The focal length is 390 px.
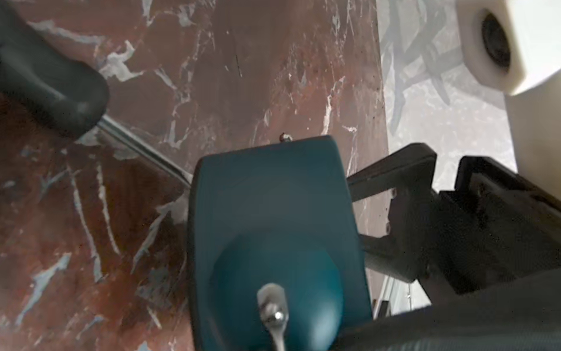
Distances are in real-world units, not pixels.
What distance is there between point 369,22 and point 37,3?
47.7cm

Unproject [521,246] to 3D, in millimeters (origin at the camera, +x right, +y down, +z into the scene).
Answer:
(82, 22, 135)

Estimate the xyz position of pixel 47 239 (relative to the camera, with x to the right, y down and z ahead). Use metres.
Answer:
(-0.070, 0.018, 0.122)

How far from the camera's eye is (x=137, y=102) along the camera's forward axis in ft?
0.503

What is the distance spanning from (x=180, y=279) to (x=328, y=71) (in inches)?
9.63

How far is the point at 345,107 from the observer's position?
0.417 m

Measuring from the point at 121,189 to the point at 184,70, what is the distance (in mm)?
61

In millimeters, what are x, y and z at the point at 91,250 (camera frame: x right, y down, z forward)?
(-64, 23, 136)

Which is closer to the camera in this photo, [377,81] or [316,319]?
[316,319]

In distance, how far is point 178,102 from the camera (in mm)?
174

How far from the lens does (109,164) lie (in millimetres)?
142

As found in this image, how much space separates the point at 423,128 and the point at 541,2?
0.594m

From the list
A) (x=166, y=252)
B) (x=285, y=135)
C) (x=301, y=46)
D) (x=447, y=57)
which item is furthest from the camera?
(x=447, y=57)

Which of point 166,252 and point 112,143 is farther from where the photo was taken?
point 166,252

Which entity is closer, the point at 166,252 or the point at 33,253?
the point at 33,253

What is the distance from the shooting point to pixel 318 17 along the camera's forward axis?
34.3cm

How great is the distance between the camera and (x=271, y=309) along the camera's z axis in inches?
3.63

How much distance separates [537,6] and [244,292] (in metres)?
0.108

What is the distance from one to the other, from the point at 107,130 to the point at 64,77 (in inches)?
1.45

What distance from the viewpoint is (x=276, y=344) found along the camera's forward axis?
0.092 meters

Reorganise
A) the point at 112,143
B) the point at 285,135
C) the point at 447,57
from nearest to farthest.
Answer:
the point at 112,143 → the point at 285,135 → the point at 447,57

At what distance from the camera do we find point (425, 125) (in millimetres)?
671

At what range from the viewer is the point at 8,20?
9.0 centimetres
